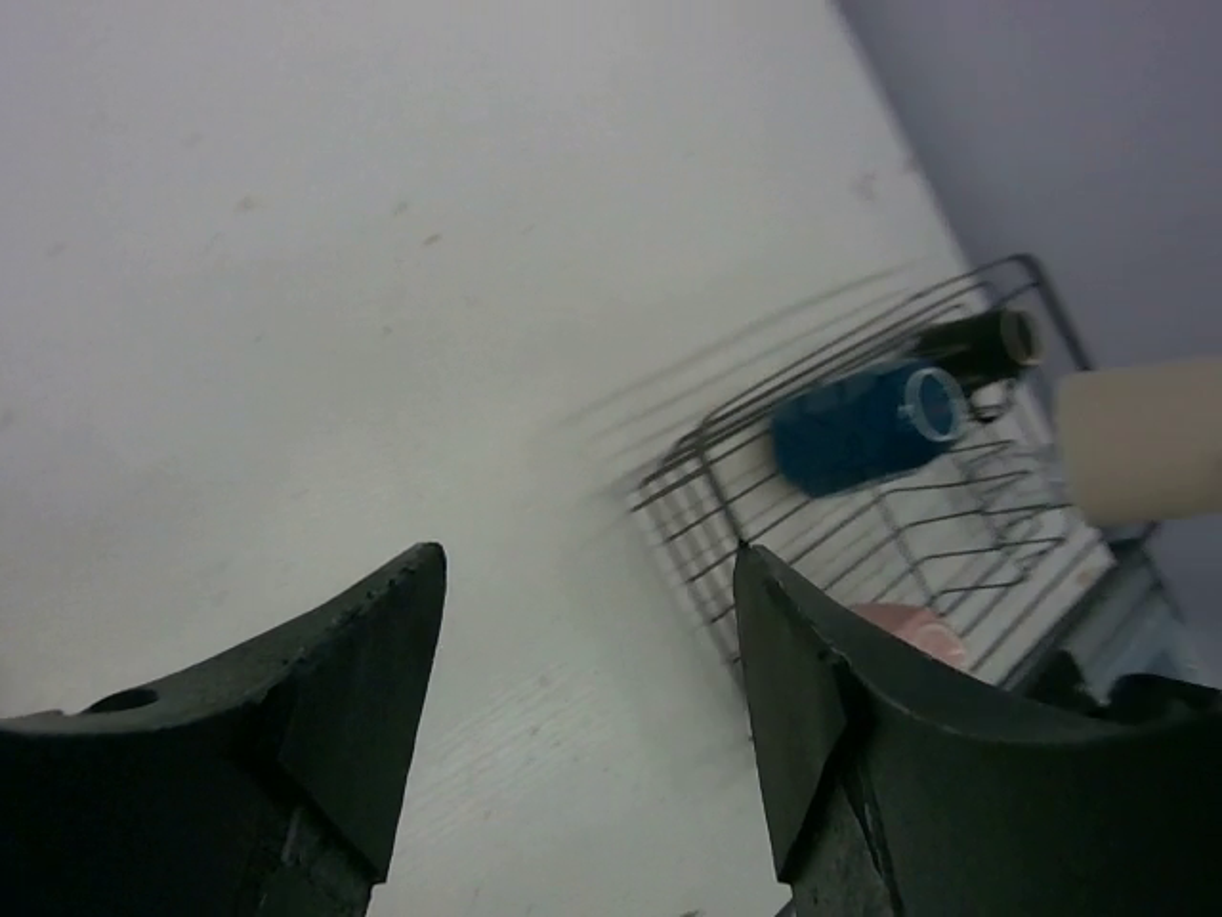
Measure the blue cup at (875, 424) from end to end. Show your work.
True span ≈ 12.9 cm
Edges: (776, 457), (963, 395)
Span in the image = √((963 - 776)² + (457 - 395)²) = 197 px
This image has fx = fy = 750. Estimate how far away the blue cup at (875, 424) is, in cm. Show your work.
Distance = focal length · true span / span in the image = 750 · 12.9 / 197 = 49.1 cm
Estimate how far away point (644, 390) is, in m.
0.528
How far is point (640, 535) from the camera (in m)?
0.499
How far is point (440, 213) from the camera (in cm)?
48.4
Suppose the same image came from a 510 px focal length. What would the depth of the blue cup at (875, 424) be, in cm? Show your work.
Distance = focal length · true span / span in the image = 510 · 12.9 / 197 = 33.4 cm
